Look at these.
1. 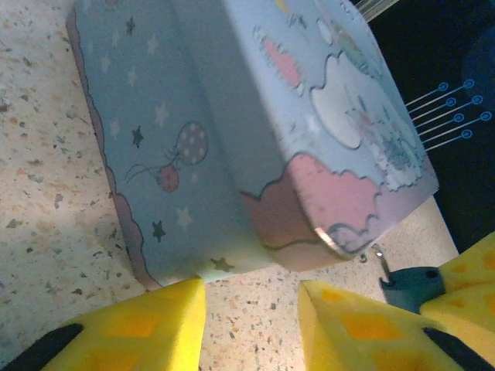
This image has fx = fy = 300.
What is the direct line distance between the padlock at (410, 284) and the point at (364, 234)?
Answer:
about 7.4 cm
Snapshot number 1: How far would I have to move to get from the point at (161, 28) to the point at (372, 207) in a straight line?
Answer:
about 7.6 cm
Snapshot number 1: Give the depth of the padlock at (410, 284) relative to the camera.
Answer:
about 12.7 cm
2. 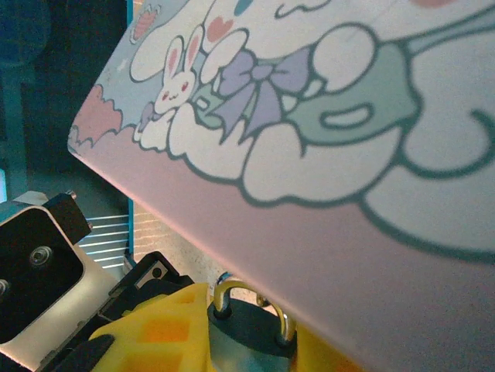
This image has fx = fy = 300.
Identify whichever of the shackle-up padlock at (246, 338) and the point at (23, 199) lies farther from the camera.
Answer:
the point at (23, 199)
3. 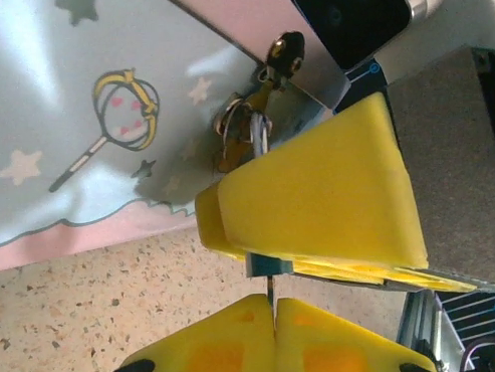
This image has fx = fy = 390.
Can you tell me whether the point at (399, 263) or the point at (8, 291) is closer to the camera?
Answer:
the point at (399, 263)
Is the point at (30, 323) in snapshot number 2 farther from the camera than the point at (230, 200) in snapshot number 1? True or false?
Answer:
true
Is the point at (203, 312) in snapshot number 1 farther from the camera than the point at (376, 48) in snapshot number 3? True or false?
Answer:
false
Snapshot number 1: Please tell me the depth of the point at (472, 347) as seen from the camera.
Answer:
about 11.5 cm
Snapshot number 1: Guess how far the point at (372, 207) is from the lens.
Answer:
about 8.3 cm
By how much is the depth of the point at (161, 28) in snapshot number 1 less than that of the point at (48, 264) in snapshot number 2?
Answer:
4.6 cm
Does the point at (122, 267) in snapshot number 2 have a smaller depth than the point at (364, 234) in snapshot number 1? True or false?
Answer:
false
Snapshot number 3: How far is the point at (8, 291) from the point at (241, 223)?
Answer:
about 10.8 cm
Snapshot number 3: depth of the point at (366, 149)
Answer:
about 7.4 cm
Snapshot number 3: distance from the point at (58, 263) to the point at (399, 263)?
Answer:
about 14.1 cm
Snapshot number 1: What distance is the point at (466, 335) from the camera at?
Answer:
about 11.5 cm
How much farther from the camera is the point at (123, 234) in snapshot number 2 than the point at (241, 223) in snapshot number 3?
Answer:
57.5 cm
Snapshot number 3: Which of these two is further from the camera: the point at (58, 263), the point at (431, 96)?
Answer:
the point at (58, 263)
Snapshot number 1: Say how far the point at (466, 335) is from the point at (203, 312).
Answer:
about 10.3 cm
